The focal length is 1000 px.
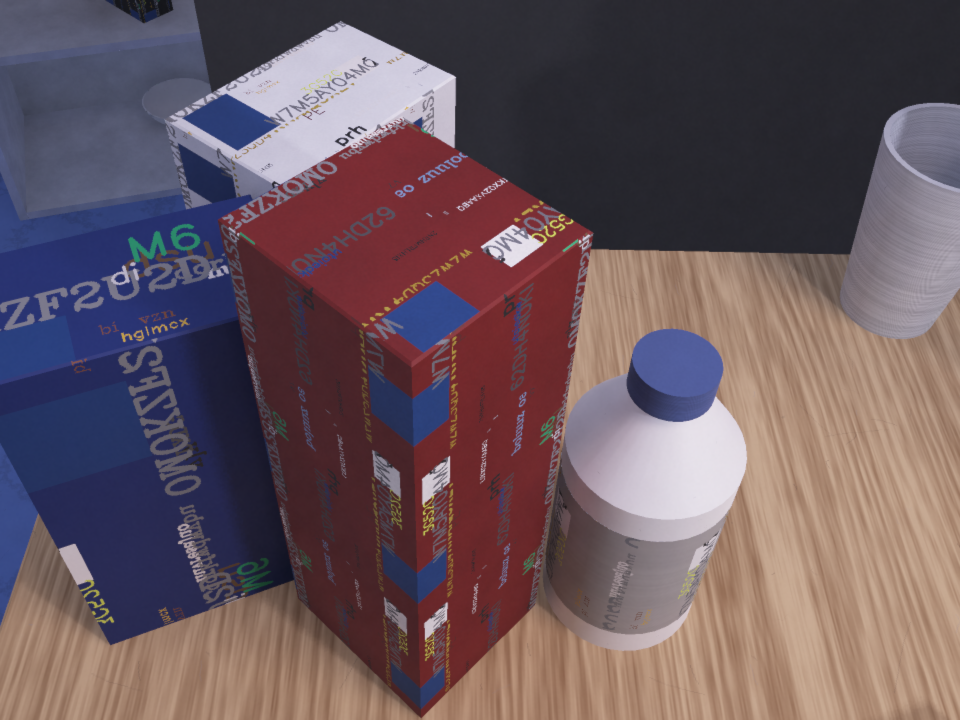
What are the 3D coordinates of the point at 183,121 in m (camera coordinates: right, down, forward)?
(-0.107, -0.086, 0.361)

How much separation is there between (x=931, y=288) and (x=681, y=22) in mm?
344

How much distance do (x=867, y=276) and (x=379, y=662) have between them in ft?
1.05

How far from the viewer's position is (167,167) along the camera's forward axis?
1.91 metres

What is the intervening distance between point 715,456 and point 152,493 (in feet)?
0.65

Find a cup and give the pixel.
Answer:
[908, 226]

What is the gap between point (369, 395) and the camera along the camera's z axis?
0.26 metres

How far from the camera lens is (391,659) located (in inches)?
14.80

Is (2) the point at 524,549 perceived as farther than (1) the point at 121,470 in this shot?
Yes

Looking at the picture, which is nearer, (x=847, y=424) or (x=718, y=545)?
(x=718, y=545)

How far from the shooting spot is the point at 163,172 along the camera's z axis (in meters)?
1.90

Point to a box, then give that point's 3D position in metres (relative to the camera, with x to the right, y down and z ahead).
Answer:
[410,393], at (-0.017, 0.008, 0.242)

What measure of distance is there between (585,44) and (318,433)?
55.6cm

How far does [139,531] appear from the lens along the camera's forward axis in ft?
1.19

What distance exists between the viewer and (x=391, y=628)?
35.5 cm

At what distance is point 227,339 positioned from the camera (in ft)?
1.02

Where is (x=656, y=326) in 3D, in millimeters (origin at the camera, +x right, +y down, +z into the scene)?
(96, -18, 539)

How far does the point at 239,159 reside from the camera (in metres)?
0.35

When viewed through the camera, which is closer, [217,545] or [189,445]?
[189,445]
